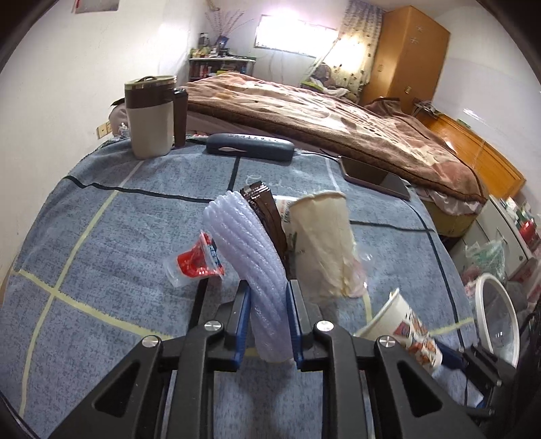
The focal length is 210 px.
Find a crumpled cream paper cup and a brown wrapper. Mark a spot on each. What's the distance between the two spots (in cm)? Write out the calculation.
Crumpled cream paper cup: at (325, 243), depth ≈ 14.8 cm
Brown wrapper: at (267, 216), depth ≈ 15.2 cm
Offset across the image ≈ 4.6 cm
Depth offset = 15.2 - 14.8 = 0.4 cm
Distance = sqrt(offset across the image^2 + depth offset^2) = sqrt(4.6^2 + 0.4^2) = 4.6 cm
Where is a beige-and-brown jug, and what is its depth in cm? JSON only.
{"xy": [152, 115], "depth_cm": 23.3}
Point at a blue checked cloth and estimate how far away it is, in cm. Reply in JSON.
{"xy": [118, 236], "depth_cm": 17.8}
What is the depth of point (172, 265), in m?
0.173
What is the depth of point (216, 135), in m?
0.318
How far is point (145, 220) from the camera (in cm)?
20.1
